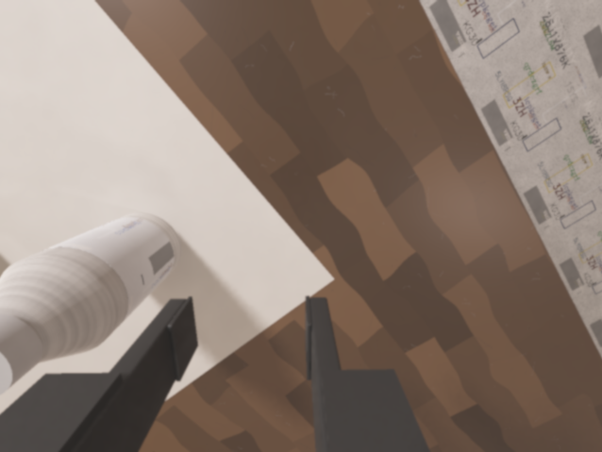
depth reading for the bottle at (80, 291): 0.13 m
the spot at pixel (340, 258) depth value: 0.23 m
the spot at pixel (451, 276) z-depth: 0.24 m
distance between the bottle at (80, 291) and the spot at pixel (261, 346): 0.16 m
